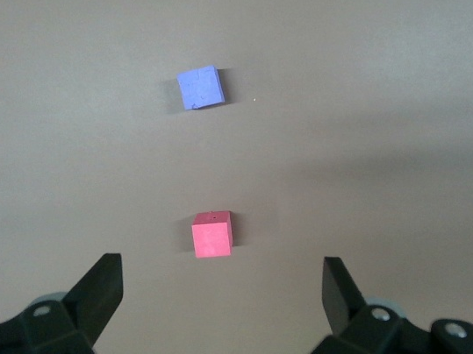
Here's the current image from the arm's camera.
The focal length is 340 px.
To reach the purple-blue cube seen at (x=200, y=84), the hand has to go left.
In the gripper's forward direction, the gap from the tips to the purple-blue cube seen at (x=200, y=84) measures 39.1 cm.
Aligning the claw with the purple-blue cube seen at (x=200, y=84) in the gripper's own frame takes 6.1 cm left and 12.9 cm up.
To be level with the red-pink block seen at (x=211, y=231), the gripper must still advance 40.0 cm.
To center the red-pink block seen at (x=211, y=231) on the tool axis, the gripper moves 4.6 cm left and 11.5 cm down.
